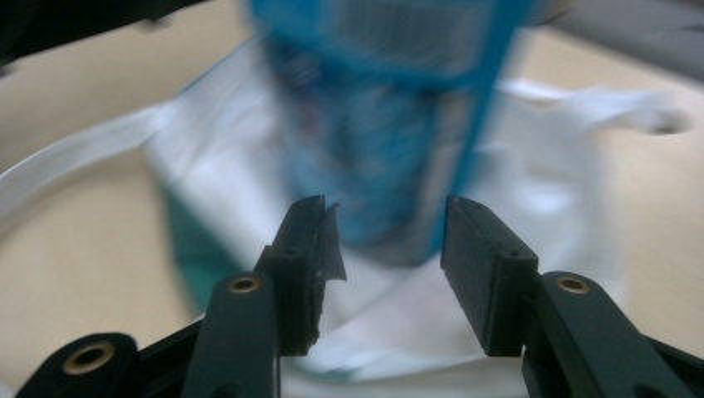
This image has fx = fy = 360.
[request] Distance from the pouch at x=391, y=141 to point x=211, y=262? No need to be exact.
[reply] The Euclidean distance from point x=211, y=262 to the pouch at x=391, y=141 measures 6 in.
[request] Depth to the pouch at x=391, y=141, please. No need to be exact.
[reply] From the lens, the pouch at x=391, y=141 is about 6 in away.
[request] Point x=661, y=87 is how far from point x=317, y=234? No need to be exact.
[reply] Measured in 3D, the distance from point x=317, y=234 to point x=661, y=87 is 17 in.
[request] How far would I have to move to get from point x=83, y=213 to point x=542, y=362 in a straight line? No need to be exact.
[reply] The estimated distance from point x=542, y=362 to point x=83, y=213 is 13 in.
[request] Give me the direct distance from point x=669, y=259 to point x=555, y=339. No need to be exact.
[reply] The distance of point x=669, y=259 from point x=555, y=339 is about 10 in.
[request] Which sits closer to the camera, point x=669, y=259 or point x=661, y=87, in this frame?
[reply] When point x=669, y=259 and point x=661, y=87 are compared by distance to the camera, the closer is point x=669, y=259.
[request] I need to know if point x=542, y=362 is closer than 3.9 in to the camera. Write 1 for yes and 0 for no.
[reply] 1
